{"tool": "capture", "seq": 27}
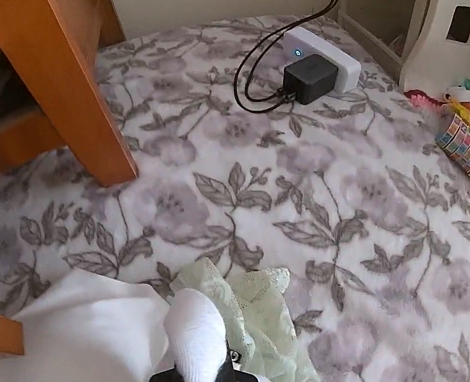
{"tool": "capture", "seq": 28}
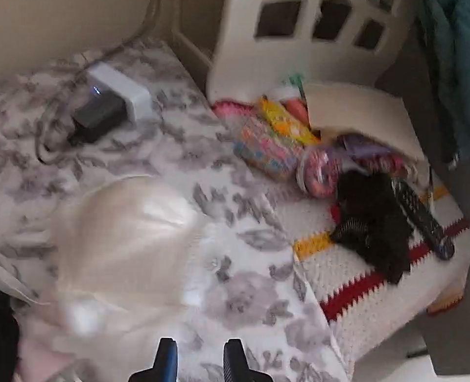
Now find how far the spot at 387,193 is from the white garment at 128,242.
299 millimetres.
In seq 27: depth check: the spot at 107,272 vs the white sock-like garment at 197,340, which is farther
The spot at 107,272.
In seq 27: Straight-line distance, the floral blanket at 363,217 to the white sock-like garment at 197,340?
237 millimetres.
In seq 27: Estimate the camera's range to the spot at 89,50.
307 millimetres.
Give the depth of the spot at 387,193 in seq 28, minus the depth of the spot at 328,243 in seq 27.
75 millimetres.
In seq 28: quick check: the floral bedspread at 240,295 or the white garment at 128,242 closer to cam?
The white garment.
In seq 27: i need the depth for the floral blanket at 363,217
280 millimetres.
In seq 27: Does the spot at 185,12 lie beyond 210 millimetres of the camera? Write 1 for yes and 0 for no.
1
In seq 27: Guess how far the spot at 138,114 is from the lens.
368 millimetres.
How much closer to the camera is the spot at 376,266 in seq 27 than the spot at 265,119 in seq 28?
138 millimetres.
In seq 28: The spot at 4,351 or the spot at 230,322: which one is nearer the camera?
The spot at 4,351.
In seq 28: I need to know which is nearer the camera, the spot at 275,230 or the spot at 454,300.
The spot at 275,230.
